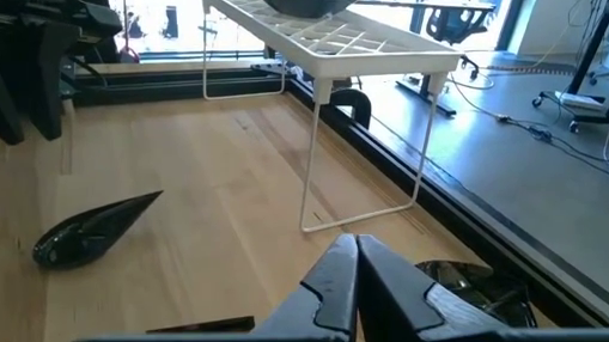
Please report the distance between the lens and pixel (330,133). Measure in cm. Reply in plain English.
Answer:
The distance between the lens and pixel (330,133) is 52.4 cm.
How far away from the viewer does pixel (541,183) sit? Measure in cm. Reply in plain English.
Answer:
In this image, the depth of pixel (541,183) is roughly 225.1 cm.
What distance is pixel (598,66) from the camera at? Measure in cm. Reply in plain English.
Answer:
From the viewpoint of this photo, pixel (598,66) is 385.7 cm away.
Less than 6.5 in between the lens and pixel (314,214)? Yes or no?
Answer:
No
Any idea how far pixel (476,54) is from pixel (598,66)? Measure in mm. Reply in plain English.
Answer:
In the real scene, pixel (476,54) and pixel (598,66) are separated by 1221 mm, point to point.
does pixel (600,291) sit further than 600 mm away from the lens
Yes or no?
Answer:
Yes
